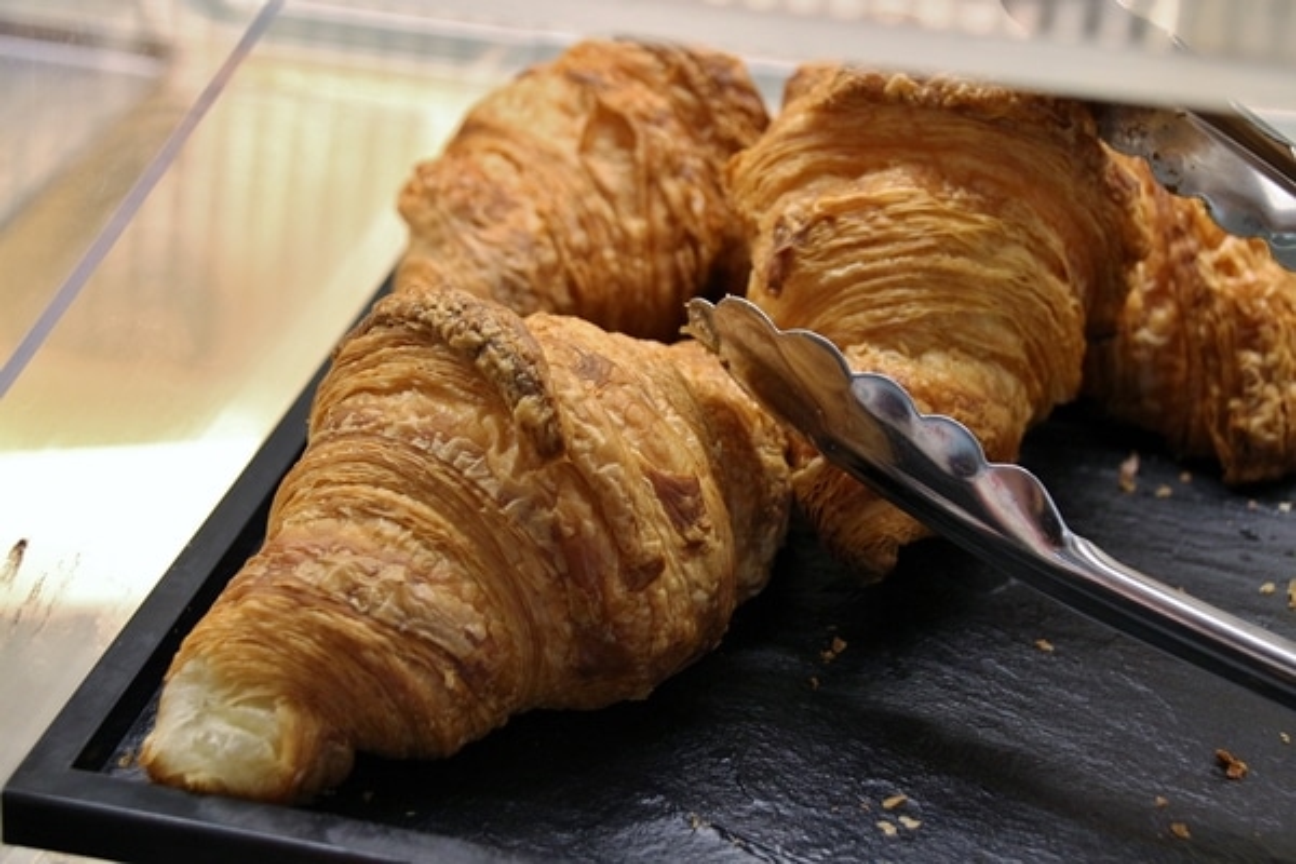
- the golden brown croissant seen at (478, 545) width estimate: 85 millimetres
- the croissant crust seen at (592, 189) width (real): 93 millimetres
- the croissant crust seen at (592, 189) observed depth: 714 millimetres
